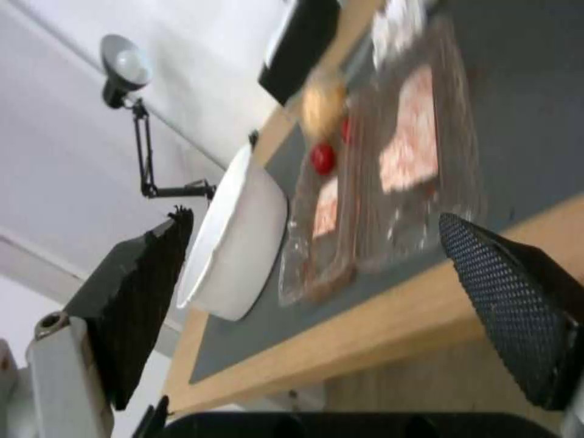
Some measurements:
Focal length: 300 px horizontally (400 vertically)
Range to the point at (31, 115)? 99.9 cm
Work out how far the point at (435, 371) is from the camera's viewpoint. 107.0 cm
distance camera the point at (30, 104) 99.6 cm
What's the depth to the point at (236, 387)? 40.5 cm
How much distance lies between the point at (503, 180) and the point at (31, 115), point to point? 132.7 cm
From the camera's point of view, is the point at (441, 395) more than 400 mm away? yes
